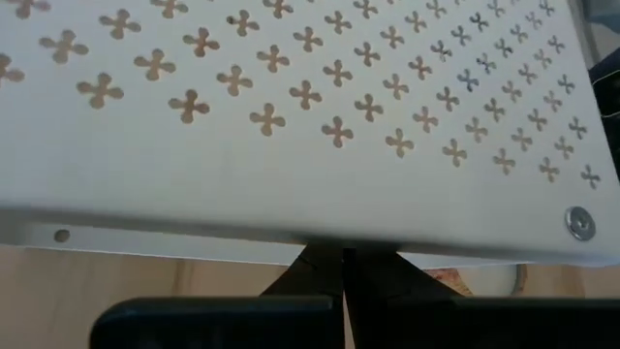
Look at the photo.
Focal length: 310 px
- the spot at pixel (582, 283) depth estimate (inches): 10
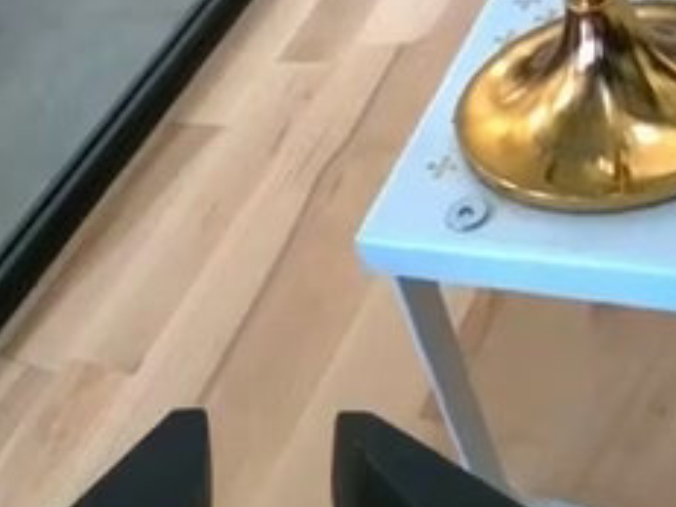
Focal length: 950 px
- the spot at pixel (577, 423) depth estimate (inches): 13
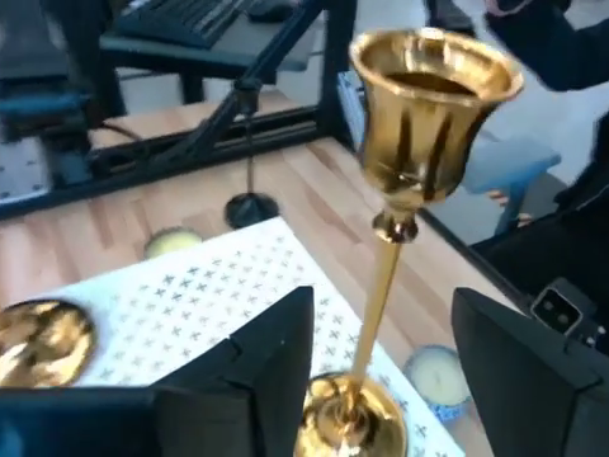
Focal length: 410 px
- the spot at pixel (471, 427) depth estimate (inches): 14
